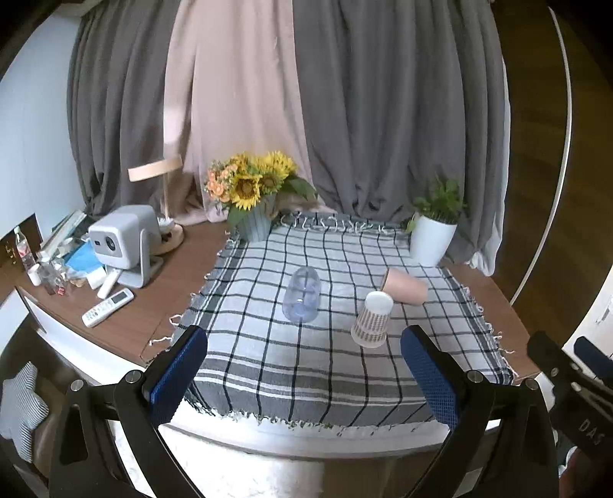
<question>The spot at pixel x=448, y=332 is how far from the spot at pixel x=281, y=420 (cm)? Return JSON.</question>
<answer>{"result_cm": 41.2}</answer>
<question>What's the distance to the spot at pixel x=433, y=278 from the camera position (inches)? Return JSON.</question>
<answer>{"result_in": 24.0}</answer>
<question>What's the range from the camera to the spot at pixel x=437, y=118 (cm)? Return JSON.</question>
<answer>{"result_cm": 54.3}</answer>
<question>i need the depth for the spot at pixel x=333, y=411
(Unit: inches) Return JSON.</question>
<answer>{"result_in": 13.8}</answer>
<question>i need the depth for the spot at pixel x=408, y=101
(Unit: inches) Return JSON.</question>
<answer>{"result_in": 20.4}</answer>
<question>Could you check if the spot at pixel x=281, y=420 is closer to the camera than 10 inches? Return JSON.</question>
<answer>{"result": false}</answer>
